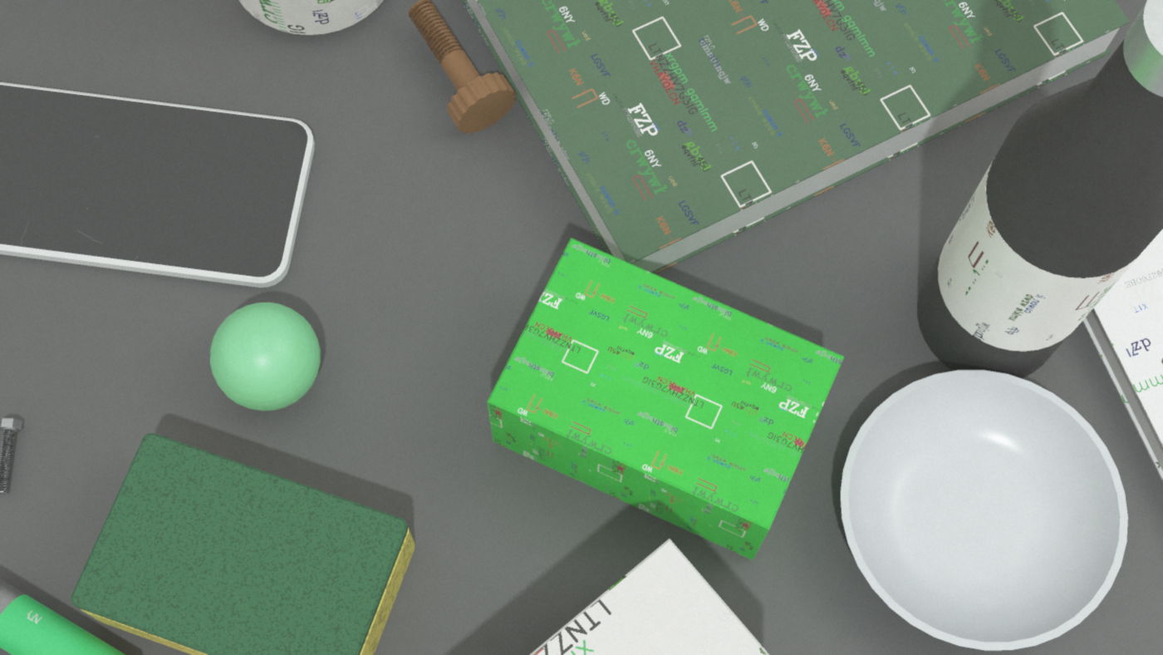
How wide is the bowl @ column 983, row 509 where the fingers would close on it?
0.109 m

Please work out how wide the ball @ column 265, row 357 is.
0.042 m

